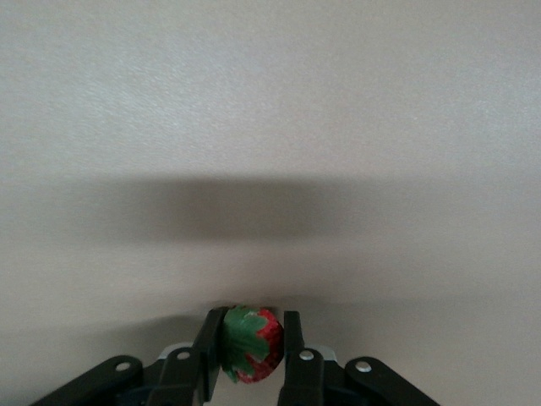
Q1. Of the point at (x=275, y=300) and the red strawberry at (x=253, y=348), which lies nearer to the camera?
A1. the red strawberry at (x=253, y=348)

Q2. Which of the point at (x=316, y=81) or the point at (x=512, y=235) is the shorter distance from the camera?
A2. the point at (x=316, y=81)

Q3. Is the point at (x=215, y=244) less than 30 cm away from where the picture was taken?
A3. yes

